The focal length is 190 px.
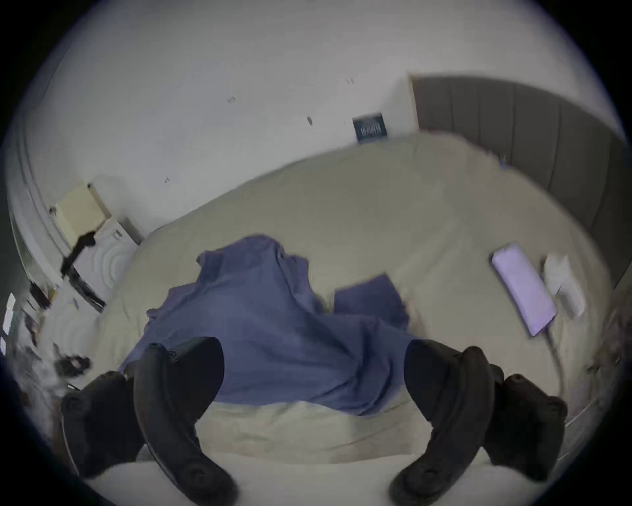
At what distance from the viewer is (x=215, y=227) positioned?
2.199 ft

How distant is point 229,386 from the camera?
9.01 inches

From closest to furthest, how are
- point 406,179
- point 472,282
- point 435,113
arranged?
point 472,282, point 406,179, point 435,113

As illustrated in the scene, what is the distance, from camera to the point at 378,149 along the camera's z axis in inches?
28.93

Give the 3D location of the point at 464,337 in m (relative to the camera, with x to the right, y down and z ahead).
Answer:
(0.210, 0.119, 0.193)

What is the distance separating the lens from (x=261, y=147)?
901 mm

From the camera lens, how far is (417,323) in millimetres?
234

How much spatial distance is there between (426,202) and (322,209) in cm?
26.9

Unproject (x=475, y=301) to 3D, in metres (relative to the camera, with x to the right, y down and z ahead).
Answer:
(0.249, 0.075, 0.216)

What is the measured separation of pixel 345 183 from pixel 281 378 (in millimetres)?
539

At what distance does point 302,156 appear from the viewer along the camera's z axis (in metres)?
0.964

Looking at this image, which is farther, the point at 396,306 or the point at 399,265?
the point at 399,265

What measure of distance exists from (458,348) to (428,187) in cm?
39.3

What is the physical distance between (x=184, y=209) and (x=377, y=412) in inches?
56.96

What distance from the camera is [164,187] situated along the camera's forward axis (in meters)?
0.953

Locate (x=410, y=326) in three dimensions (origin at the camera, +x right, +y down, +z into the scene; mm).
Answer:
(136, 106, 235)

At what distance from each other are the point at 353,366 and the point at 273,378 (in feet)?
0.382

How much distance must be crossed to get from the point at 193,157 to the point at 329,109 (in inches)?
32.80

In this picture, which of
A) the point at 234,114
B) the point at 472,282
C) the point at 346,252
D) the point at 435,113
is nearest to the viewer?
the point at 472,282

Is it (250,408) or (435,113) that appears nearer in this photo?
(250,408)

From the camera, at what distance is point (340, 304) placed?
0.949 ft

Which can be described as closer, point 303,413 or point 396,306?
point 303,413

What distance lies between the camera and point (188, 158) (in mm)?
867
